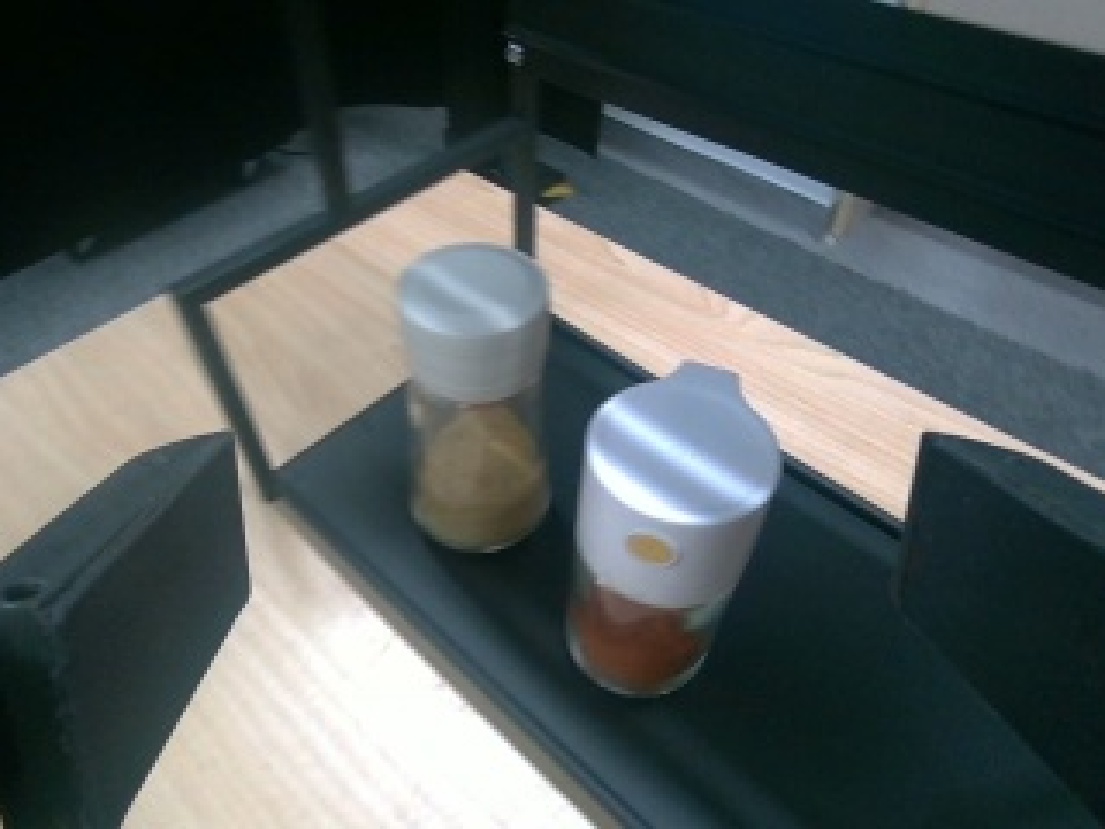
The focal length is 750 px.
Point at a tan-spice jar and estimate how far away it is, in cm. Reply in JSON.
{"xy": [474, 398], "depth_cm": 30.2}
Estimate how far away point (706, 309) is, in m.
0.53
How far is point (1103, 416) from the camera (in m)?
1.33
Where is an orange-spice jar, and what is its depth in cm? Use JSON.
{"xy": [671, 526], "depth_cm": 23.6}
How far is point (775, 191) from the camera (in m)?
1.78
